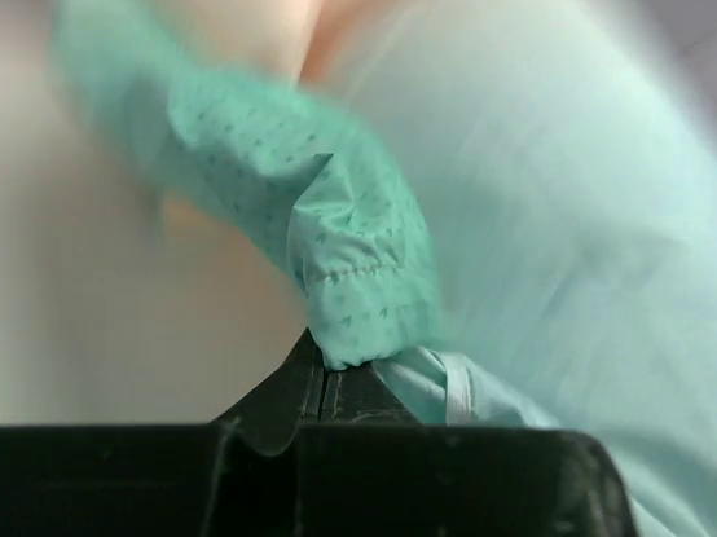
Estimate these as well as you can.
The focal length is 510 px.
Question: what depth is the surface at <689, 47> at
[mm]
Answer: Approximately 792 millimeters.

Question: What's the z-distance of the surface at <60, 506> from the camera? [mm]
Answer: About 31 millimeters.

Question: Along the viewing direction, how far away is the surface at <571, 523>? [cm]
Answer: The surface at <571, 523> sits about 3.0 centimeters away.

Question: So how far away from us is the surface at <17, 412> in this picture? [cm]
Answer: About 36.0 centimeters.

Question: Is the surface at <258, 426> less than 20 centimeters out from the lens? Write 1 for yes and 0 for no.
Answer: 1

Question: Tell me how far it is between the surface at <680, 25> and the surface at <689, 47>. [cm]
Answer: Roughly 6.3 centimeters.

